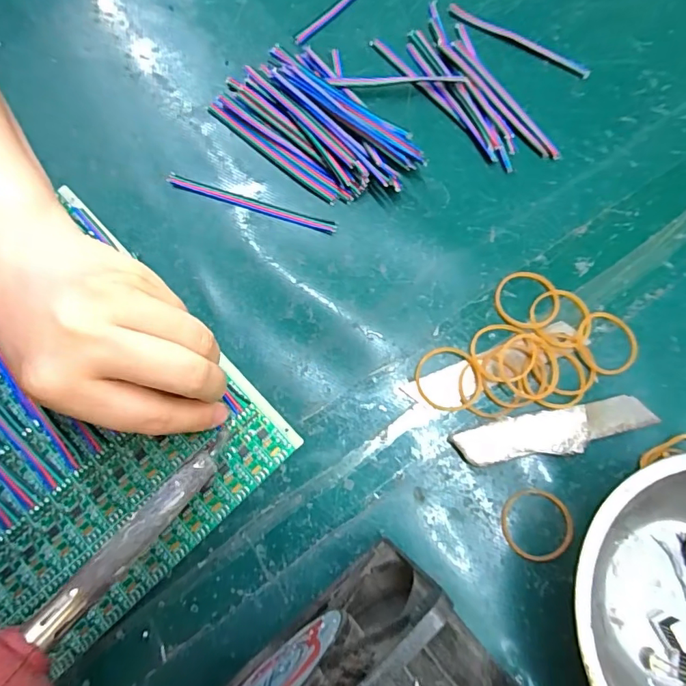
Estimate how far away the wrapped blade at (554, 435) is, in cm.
23.3
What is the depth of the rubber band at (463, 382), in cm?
24.0
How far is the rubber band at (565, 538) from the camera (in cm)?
22.2
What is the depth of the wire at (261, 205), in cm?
26.7
